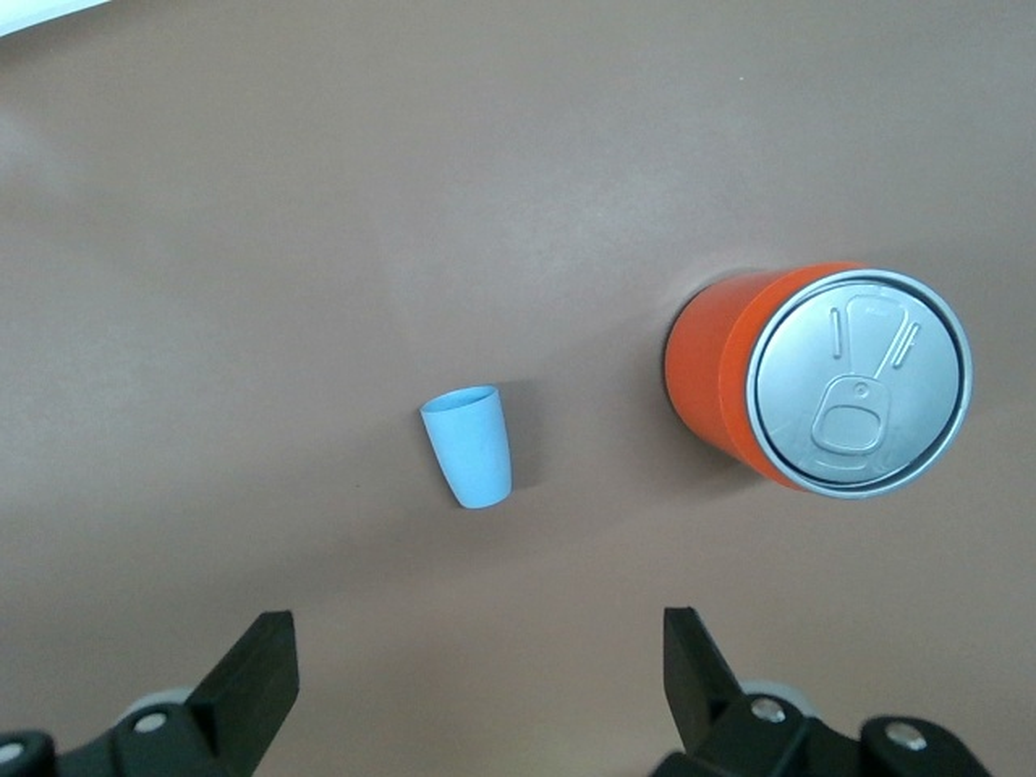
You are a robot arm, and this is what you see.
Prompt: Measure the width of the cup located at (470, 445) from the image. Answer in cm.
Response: about 7.3 cm

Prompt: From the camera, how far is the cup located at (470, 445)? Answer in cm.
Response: about 59.5 cm

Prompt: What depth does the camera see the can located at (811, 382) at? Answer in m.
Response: about 0.450 m

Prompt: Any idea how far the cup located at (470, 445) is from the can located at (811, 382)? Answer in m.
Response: about 0.302 m

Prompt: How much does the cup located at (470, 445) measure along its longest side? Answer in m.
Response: about 0.120 m

